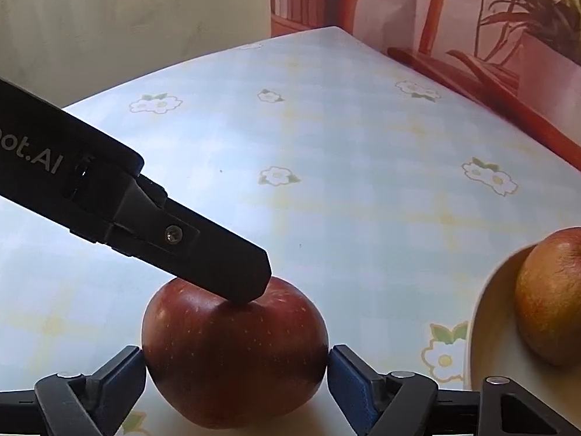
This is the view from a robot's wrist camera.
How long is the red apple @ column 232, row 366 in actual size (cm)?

5.5 centimetres

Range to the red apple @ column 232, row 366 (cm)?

11.6 centimetres

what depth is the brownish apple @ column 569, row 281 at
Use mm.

153 millimetres

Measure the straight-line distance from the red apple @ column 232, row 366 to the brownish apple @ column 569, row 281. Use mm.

155 millimetres

